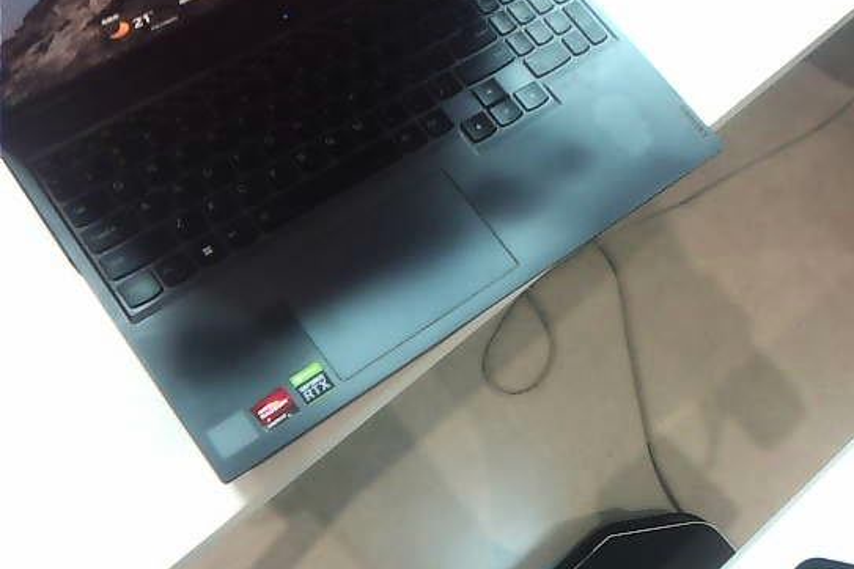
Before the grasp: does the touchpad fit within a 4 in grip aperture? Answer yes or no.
yes
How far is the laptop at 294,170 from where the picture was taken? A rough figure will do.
approx. 16 in
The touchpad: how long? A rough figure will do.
approx. 5 in
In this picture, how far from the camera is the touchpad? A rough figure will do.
approx. 16 in
